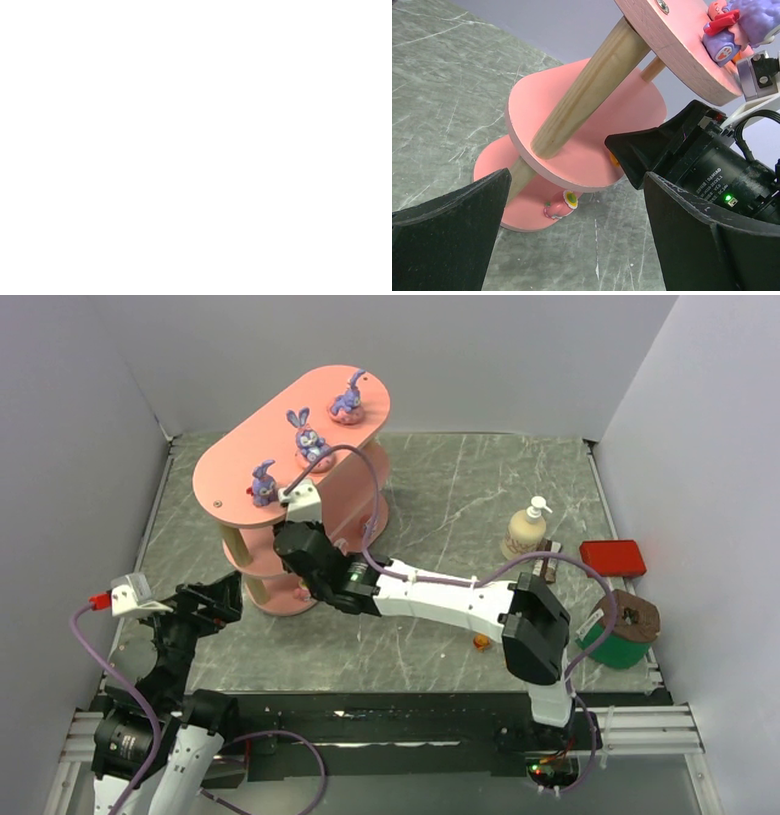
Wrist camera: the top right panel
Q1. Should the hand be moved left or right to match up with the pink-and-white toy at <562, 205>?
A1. left

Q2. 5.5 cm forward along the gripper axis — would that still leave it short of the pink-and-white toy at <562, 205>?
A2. yes

